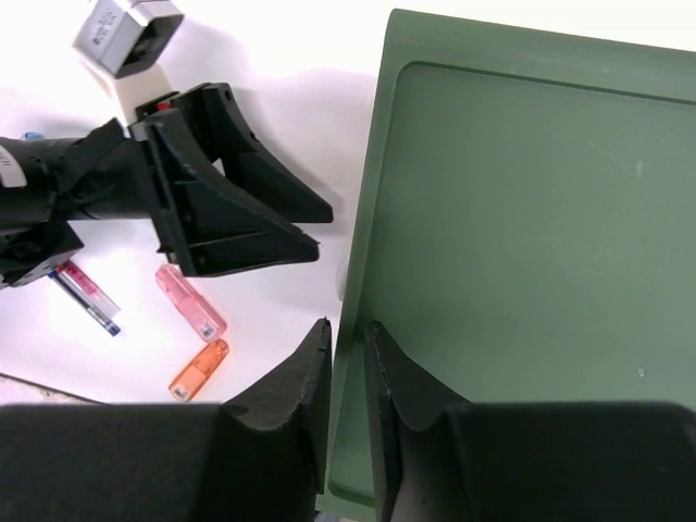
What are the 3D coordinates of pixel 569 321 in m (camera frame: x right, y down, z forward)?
(0.069, 0.018, 0.137)

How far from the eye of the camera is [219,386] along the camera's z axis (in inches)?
17.17

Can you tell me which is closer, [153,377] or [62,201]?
[62,201]

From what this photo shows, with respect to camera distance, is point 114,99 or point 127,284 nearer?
point 114,99

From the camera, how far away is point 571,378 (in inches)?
5.60

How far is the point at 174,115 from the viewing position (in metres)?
0.23

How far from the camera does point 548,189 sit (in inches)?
4.93

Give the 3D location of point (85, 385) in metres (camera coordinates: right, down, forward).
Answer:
(-0.299, 0.132, 0.468)

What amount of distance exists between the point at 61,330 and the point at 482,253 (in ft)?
1.58

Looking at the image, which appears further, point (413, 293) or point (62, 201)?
point (62, 201)

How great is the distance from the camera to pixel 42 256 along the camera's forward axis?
11.72 inches

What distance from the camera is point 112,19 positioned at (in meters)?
0.21

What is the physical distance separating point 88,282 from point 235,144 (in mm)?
247

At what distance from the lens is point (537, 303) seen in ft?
0.45

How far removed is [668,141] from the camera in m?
0.12

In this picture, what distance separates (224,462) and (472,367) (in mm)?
123

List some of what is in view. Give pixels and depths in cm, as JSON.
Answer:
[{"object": "green tray", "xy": [522, 218], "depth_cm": 12.9}]

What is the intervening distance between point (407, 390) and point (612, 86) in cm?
9.8
